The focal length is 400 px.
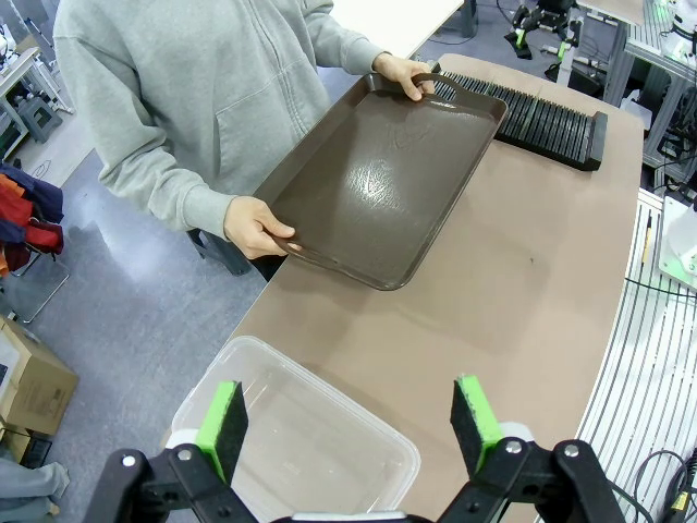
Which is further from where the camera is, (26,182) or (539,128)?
(26,182)

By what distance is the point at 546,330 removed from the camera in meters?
0.590

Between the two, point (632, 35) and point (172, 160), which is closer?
point (172, 160)

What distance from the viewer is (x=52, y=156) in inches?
102.39

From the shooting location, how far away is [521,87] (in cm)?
85.7

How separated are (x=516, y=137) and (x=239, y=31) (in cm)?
59.2

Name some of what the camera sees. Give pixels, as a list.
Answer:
- clear box (310,436)

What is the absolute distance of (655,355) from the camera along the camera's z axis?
0.643 meters

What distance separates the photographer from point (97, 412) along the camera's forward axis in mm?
1499

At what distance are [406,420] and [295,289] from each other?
297 millimetres

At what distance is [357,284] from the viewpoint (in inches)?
26.87

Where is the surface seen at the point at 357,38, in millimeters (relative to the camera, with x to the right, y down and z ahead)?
(19, -440, 672)

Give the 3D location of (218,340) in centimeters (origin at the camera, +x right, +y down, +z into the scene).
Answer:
(-54.7, 30.8, 158.5)

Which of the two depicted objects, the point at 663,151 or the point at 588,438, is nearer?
the point at 588,438

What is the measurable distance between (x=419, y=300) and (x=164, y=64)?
554 mm

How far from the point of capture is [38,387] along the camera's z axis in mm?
1349

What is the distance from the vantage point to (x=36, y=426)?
1.330 metres

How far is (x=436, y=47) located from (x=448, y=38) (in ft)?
0.502
